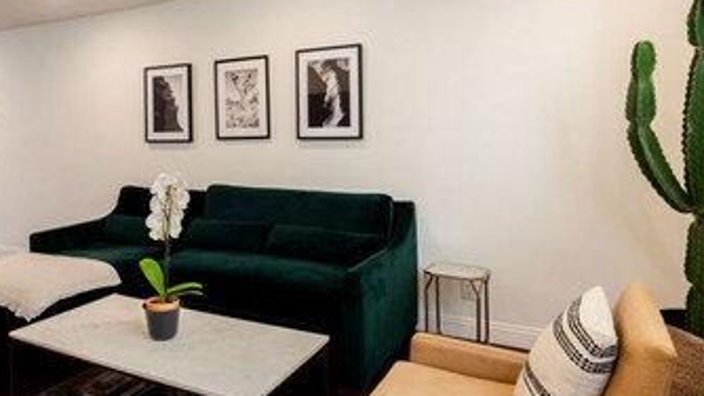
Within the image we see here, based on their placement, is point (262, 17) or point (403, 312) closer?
point (403, 312)

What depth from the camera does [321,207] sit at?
13.0ft

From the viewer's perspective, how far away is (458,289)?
3926mm

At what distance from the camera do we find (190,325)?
2.42 meters

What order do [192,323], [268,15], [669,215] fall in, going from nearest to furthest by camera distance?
[192,323], [669,215], [268,15]

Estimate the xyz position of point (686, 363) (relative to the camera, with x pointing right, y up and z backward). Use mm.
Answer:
(1302, -677, -2669)

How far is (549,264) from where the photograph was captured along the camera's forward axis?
12.2 feet

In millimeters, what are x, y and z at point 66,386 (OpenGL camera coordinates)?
(-1300, -865, -2409)

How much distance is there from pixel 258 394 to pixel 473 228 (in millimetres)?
2356

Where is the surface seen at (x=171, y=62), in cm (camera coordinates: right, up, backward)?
(-152, 114, -471)

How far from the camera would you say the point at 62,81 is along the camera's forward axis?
519 centimetres

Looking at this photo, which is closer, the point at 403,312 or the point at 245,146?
the point at 403,312

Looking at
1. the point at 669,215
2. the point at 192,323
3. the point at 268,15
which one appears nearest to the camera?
the point at 192,323

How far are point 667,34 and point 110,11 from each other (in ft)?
13.4

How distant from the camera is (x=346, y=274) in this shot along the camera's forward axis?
289 centimetres

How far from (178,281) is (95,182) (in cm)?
218

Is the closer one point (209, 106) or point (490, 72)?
point (490, 72)

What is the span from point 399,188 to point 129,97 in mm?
2565

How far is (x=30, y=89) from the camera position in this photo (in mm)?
5349

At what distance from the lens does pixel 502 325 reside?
3.84 meters

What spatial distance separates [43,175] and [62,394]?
12.0ft

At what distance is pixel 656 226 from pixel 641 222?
0.23 ft

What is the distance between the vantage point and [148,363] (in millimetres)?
1968
